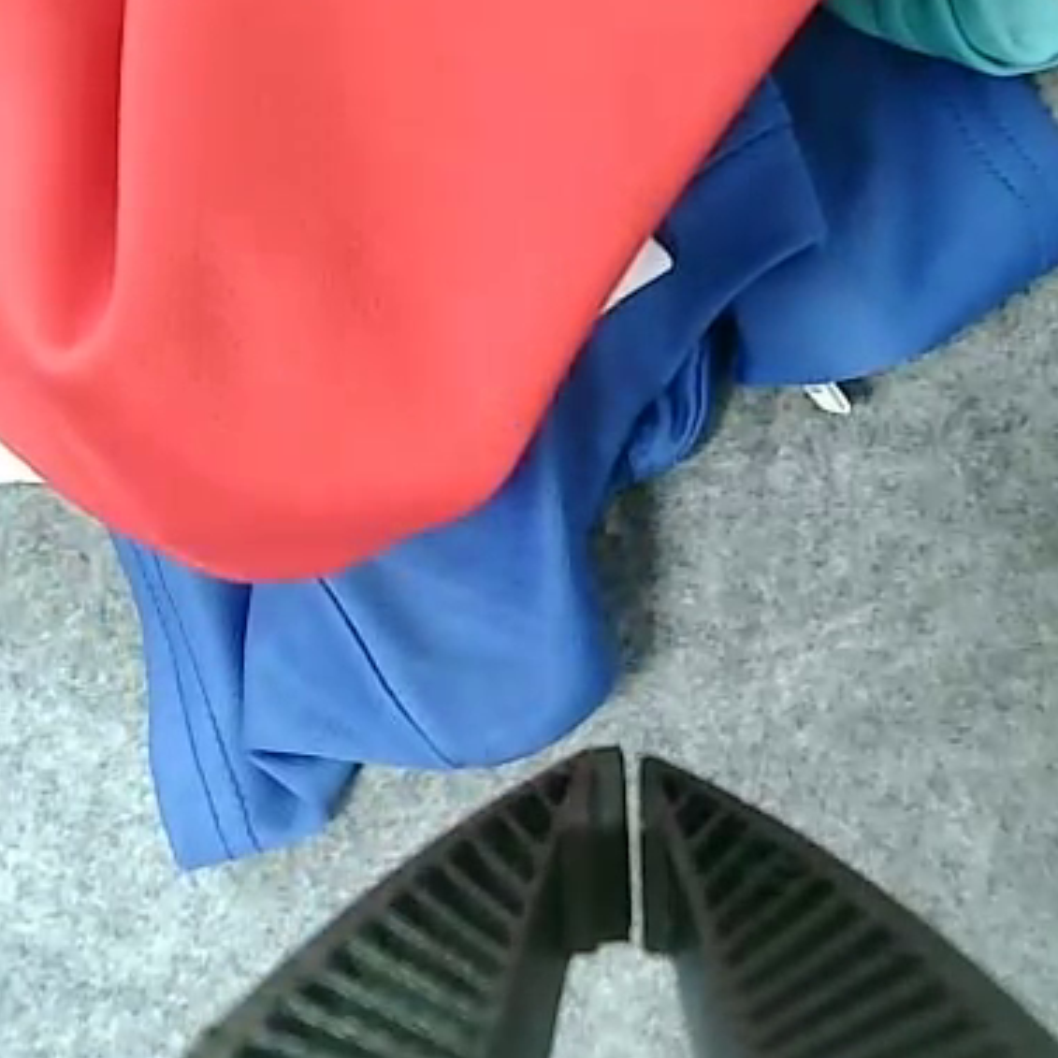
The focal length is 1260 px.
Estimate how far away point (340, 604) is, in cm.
23.0
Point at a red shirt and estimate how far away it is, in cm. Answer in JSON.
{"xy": [282, 178], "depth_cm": 13.0}
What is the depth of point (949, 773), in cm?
23.8
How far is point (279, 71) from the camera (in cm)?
12.9
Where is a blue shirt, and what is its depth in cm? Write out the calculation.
Location: (481, 596)
Edges: (152, 777), (1045, 110)
Apparent span = sqrt((1045 - 152)^2 + (777 - 110)^2) = 1115 px
Actual span ≈ 21.7 cm
Depth = focal length * actual span / apparent span = 1260 * 21.7 / 1115 = 24.5 cm
